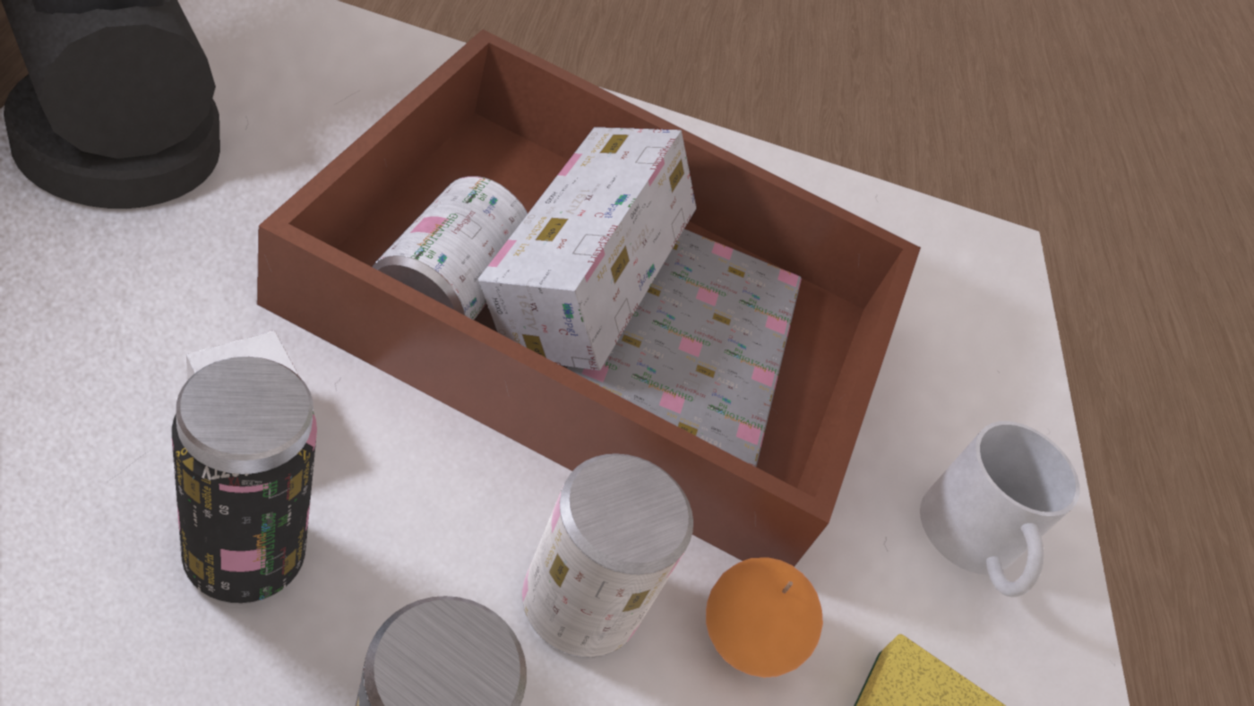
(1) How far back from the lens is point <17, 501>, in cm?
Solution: roughly 58.3 cm
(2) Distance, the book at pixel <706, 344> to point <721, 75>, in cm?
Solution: roughly 159.9 cm
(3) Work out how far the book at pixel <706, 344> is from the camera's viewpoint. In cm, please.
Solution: roughly 77.8 cm
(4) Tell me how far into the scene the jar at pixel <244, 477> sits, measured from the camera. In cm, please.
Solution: roughly 48.8 cm
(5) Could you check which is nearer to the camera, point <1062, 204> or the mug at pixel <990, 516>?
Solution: the mug at pixel <990, 516>
